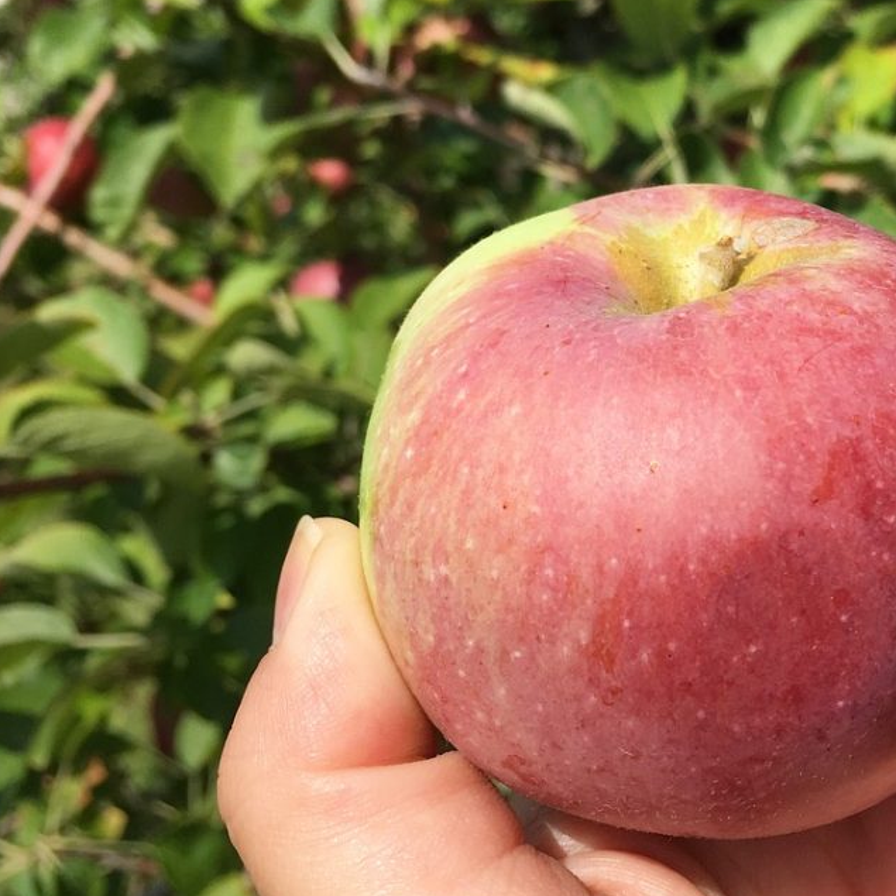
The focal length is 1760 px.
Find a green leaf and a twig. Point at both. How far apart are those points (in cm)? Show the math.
Green leaf: at (107, 440), depth ≈ 49.2 cm
Twig: at (41, 196), depth ≈ 67.9 cm
Difference across the image ≈ 11.1 cm
Depth difference = 67.9 - 49.2 = 18.7 cm
Total distance = sqrt(difference across the image^2 + depth difference^2) = sqrt(11.1^2 + 18.7^2) = 21.7 cm
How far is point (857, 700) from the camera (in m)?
0.332
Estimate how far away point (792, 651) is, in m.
0.328
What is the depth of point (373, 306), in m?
0.589
